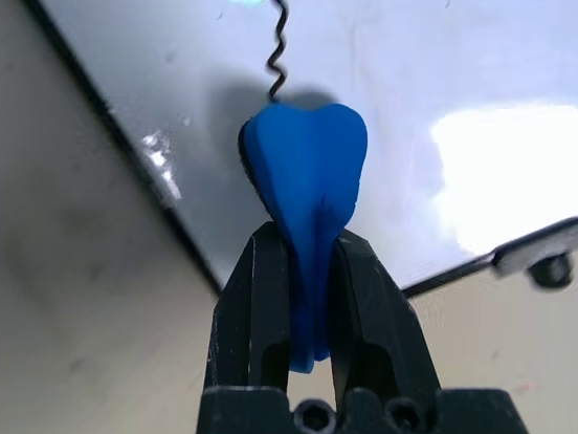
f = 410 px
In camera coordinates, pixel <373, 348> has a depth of 8cm.
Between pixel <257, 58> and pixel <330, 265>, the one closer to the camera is pixel <330, 265>.
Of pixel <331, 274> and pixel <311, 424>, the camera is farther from pixel <331, 274>.
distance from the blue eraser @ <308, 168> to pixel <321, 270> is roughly 3cm
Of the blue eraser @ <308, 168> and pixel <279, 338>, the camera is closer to pixel <279, 338>.
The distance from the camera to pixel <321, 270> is 11cm.
